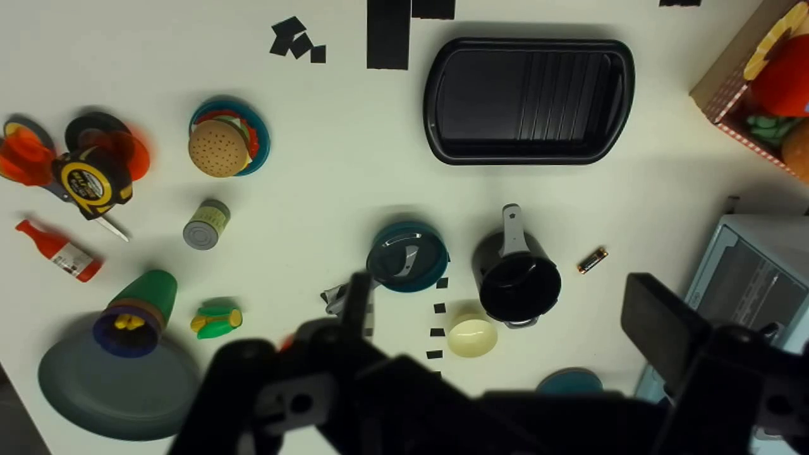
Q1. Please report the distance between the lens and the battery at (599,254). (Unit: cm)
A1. 70.4 cm

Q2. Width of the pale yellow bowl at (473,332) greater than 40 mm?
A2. yep

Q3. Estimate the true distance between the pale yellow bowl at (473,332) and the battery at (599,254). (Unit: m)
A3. 0.231 m

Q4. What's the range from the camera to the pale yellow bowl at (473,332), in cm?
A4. 75.4 cm

